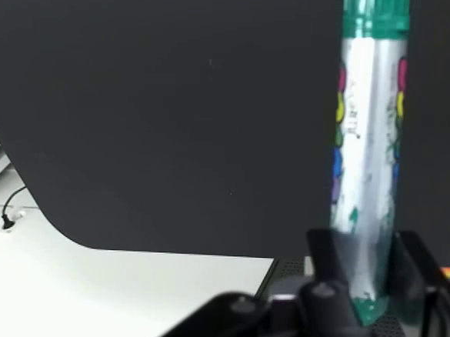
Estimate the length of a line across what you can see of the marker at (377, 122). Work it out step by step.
Actual size ≈ 1.8 cm
Opposite edges: (336, 121), (401, 124)
Size in pixels = sqrt((401 - 336)^2 + (124 - 121)^2) = 65 px
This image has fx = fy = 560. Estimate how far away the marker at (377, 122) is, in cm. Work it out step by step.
Distance from the camera = focal length * actual size / size in pixels = 560 * 1.8 / 65 = 15.5 cm
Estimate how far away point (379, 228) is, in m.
0.164
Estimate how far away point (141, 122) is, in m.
0.493
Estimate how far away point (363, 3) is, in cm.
15.2
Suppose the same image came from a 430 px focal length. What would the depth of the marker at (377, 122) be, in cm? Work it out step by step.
Distance from the camera = focal length * actual size / size in pixels = 430 * 1.8 / 65 = 11.9 cm
